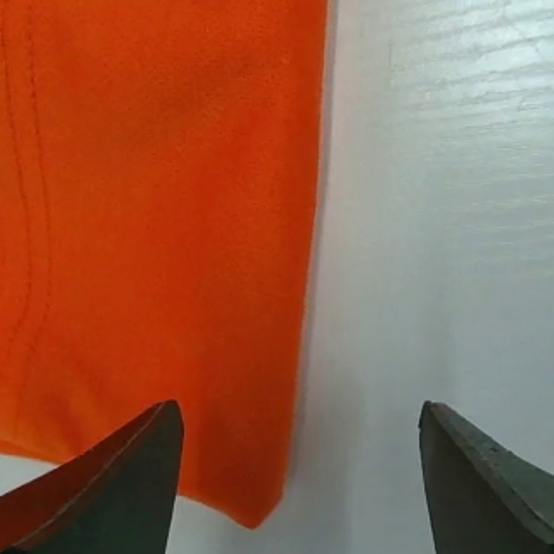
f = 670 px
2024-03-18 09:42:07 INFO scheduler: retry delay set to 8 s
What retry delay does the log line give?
8 s
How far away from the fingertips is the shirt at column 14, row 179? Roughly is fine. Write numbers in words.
four inches
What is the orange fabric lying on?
a pale, whitish surface
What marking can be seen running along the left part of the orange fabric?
Two roughly parallel lines of stitching run along it.
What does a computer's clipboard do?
It temporarily holds copied or cut data so it can be pasted elsewhere.
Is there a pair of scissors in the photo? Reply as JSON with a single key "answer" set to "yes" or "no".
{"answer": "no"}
